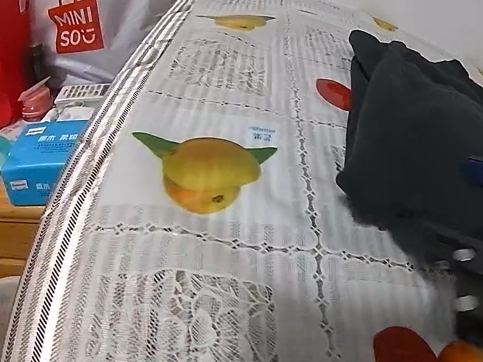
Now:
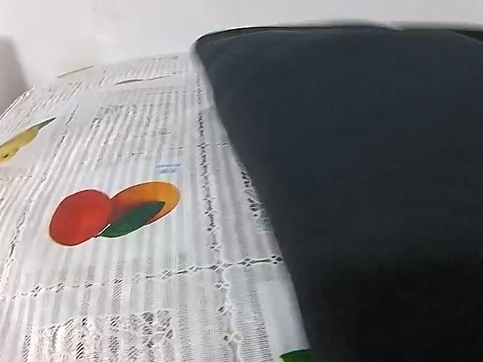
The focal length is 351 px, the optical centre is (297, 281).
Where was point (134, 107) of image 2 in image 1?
[329, 38]
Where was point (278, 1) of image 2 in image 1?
out of view
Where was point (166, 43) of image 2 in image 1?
out of view
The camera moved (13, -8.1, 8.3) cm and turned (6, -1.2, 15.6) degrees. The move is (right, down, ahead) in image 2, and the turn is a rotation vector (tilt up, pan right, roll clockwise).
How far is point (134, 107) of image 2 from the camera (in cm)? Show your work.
Same point in image 1: (329, 38)
Lens distortion: too large to triangulate
Depth ≈ 28.3 cm
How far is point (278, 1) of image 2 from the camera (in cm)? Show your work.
Same point in image 1: out of view, so can't triangulate
Depth ≈ 40.0 cm
